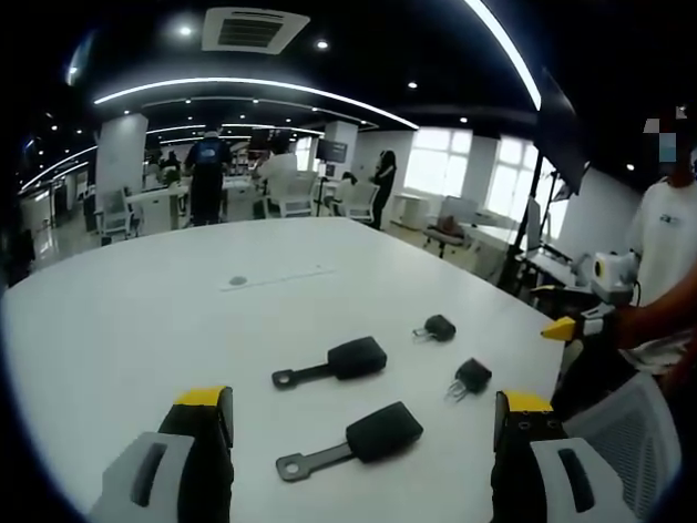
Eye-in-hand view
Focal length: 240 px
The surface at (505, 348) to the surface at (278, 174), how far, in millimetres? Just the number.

2603

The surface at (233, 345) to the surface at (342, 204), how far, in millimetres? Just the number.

3200

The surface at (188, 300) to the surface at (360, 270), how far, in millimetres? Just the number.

436

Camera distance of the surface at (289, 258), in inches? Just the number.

25.7

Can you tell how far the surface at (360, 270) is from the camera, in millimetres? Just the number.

636

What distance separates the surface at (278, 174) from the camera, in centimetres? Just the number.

242.9

